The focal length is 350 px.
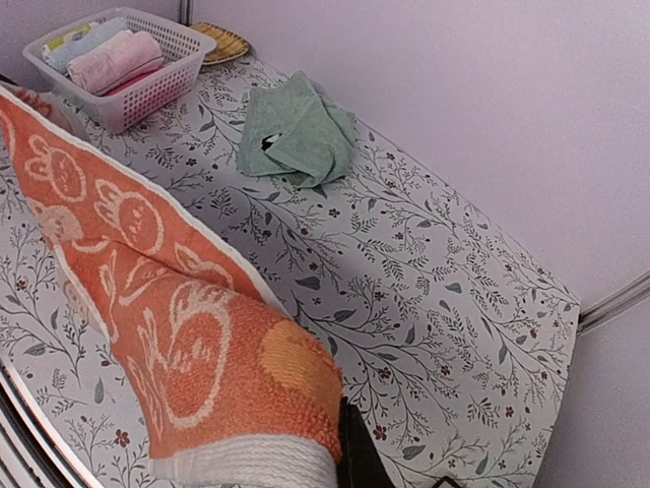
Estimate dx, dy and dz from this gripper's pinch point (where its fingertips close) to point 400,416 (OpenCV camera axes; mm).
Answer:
(88, 159, 283)

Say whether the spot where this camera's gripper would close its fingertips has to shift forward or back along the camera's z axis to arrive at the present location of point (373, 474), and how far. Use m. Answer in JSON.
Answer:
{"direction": "back", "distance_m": 0.034}

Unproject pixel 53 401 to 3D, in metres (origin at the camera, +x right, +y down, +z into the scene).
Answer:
(-0.304, 0.177, 0.272)

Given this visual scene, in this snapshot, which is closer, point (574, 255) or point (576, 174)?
point (576, 174)

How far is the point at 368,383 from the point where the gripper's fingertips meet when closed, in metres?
0.323

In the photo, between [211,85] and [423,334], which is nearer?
[423,334]

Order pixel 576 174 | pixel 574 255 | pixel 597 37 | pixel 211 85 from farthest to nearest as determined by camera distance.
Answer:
pixel 211 85
pixel 574 255
pixel 576 174
pixel 597 37

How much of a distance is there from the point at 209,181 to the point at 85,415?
0.359 m

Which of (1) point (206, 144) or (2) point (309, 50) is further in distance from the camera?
(2) point (309, 50)

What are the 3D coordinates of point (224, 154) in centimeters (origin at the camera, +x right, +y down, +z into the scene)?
(-16.3, -14.0, 52.7)

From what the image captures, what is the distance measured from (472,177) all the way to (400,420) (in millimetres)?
437

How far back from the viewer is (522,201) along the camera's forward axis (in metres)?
0.553

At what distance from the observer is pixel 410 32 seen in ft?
1.614

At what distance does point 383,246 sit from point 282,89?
36.8 centimetres

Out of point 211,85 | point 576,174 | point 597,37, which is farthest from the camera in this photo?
point 211,85

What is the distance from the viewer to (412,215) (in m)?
0.562

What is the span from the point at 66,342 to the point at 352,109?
24.63 inches

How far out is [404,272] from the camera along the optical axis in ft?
1.618

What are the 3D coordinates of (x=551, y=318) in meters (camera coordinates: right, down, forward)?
(0.408, 0.140, 0.525)

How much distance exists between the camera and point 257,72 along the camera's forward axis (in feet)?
2.230

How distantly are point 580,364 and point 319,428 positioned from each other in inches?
26.43

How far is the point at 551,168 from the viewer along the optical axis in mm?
481

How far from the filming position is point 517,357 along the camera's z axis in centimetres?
46.3

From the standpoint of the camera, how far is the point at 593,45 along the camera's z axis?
1.082 feet

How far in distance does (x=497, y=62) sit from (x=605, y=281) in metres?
0.452

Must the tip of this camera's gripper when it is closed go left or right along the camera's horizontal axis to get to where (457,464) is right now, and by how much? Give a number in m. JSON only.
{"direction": "right", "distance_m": 0.164}

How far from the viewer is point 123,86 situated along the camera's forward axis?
45.4cm
